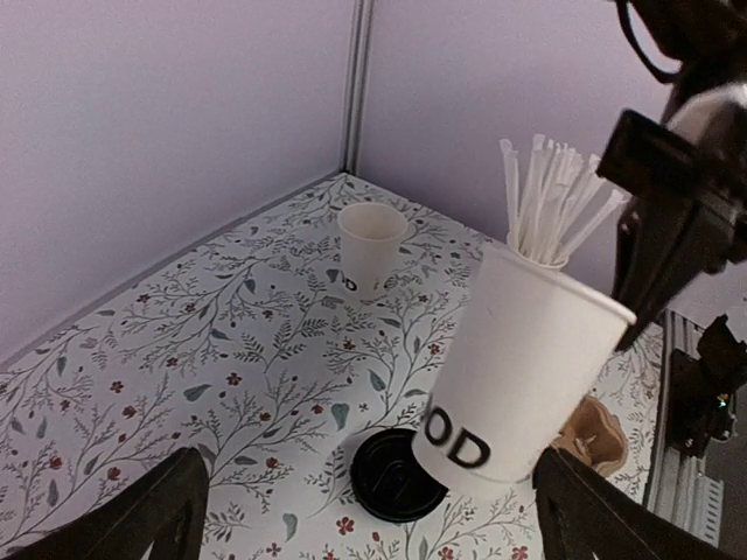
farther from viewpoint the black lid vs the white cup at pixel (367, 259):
The white cup.
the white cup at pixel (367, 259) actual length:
120 mm.
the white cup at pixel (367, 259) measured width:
71 mm.
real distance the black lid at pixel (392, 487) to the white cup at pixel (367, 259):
264 mm.
